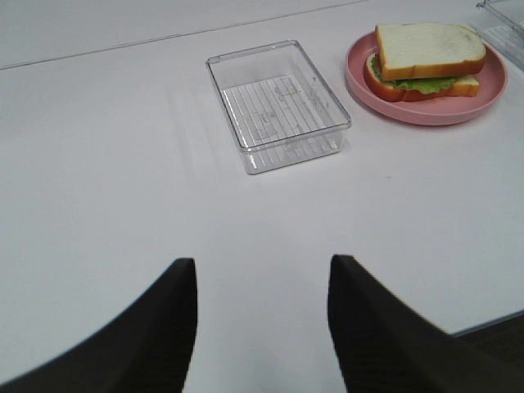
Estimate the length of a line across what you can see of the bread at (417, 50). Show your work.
Physical size ≈ 13.2 cm
Edge pixels: (379, 52), (485, 49)
Size in pixels = √((485 - 379)² + (52 - 49)²) = 106 px
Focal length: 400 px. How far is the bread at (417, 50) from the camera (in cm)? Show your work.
Depth = focal length · physical size / size in pixels = 400 · 13.2 / 106 = 49.8 cm
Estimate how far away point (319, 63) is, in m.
0.62
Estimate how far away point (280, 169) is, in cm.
48.1
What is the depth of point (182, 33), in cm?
69.4
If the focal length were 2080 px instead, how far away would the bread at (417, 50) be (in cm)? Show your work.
Depth = focal length · physical size / size in pixels = 2080 · 13.2 / 106 = 259.0 cm
